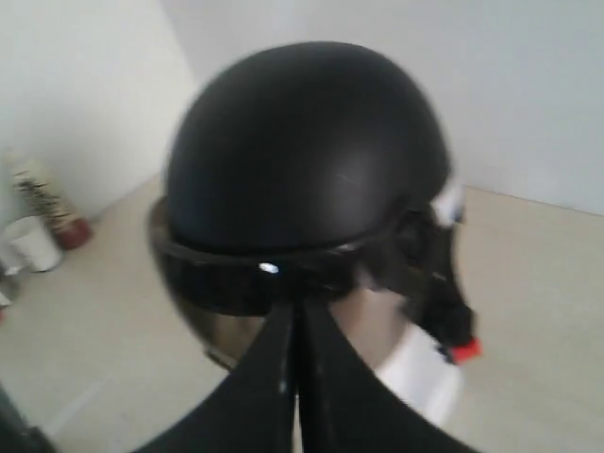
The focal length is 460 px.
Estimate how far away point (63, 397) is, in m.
0.645
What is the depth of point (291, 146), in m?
0.266
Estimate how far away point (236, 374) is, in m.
0.080
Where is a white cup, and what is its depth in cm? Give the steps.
Position in the image: (28, 236)
Edge pixels: (17, 221), (49, 269)
Span in the image = √((49 − 17)² + (269 − 221)²) = 58 px
Actual span ≈ 10.7 cm
Depth = focal length × actual span ÷ span in the image = 460 × 10.7 ÷ 58 = 84.9 cm
